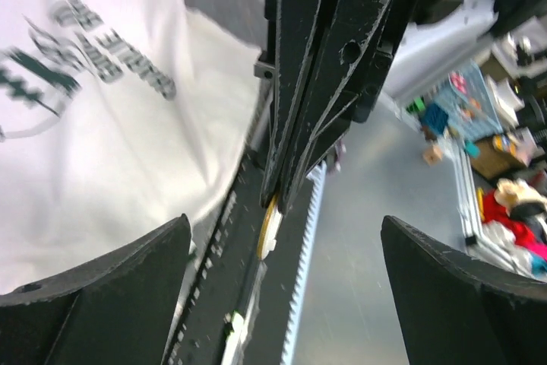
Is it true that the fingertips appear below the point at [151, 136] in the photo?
Yes.

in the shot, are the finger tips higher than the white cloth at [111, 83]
No.

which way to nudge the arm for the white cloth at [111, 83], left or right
Left.

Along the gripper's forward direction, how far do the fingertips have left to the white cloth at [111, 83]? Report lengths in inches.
Around 9.5 inches.

